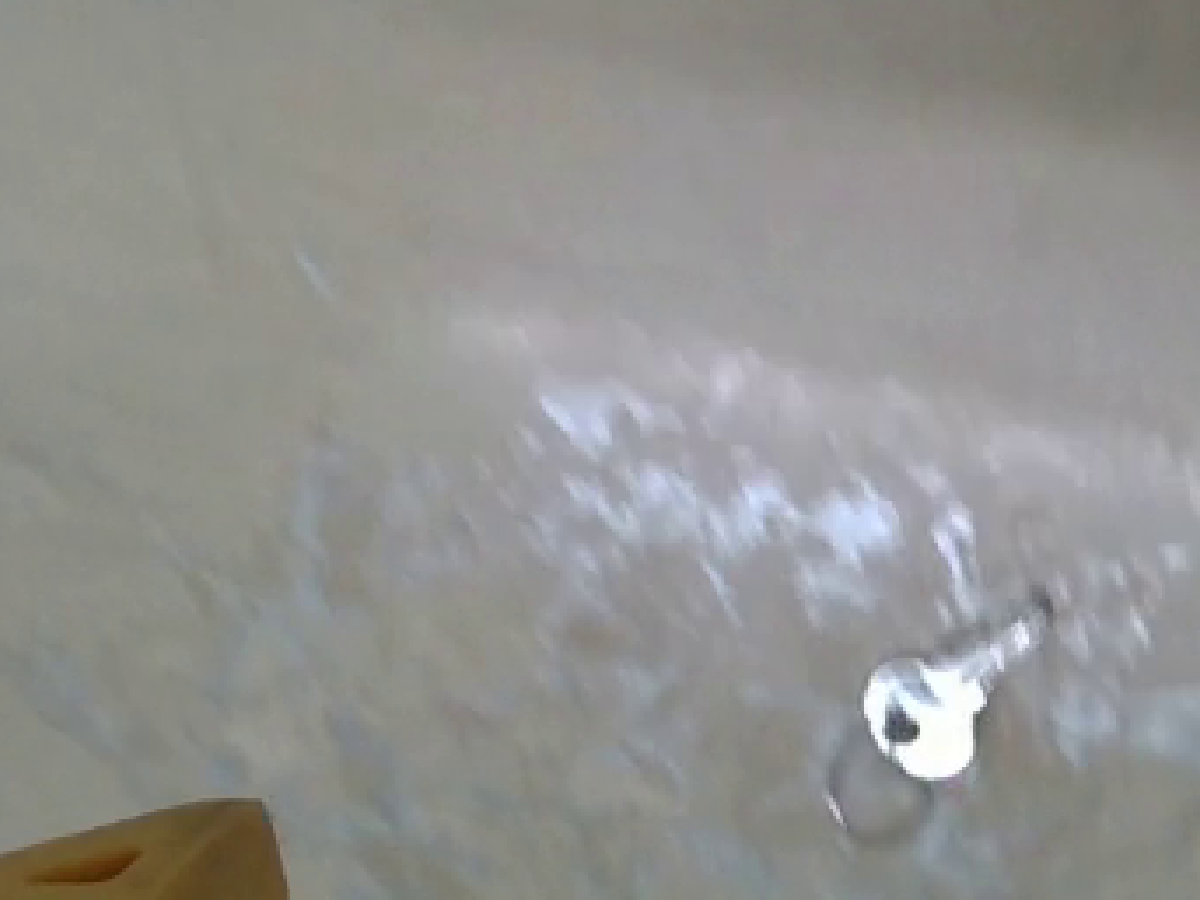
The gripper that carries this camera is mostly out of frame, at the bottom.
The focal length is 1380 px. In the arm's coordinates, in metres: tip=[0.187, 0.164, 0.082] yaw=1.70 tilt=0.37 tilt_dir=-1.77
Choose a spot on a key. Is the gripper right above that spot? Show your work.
Key: at (925, 709)
Going straight down, the gripper lands at: (994, 452)
Gap right in the image ≈ -0.007 m
Gap up in the image ≈ -0.037 m
Image right, in the arm's axes = (cos(yaw), sin(yaw)) = (cos(1.70), sin(1.70)) = (-0.129, 0.992)
Image up, in the arm's axes = (-sin(yaw), cos(yaw)) = (-0.992, -0.129)
Move = gap right × image right + gap up × image up = -0.007 × (-0.129, 0.992) + (-0.037) × (-0.992, -0.129) = (0.038, -0.002) m
Goal = tip + move = (0.187, 0.164) + (0.038, -0.002) = (0.225, 0.162) m
Distance to move = √(0.038² + (-0.002)²) = 0.038 m
Lined up (within 0.02 m)? 0.038 ≥ 0.02, so no
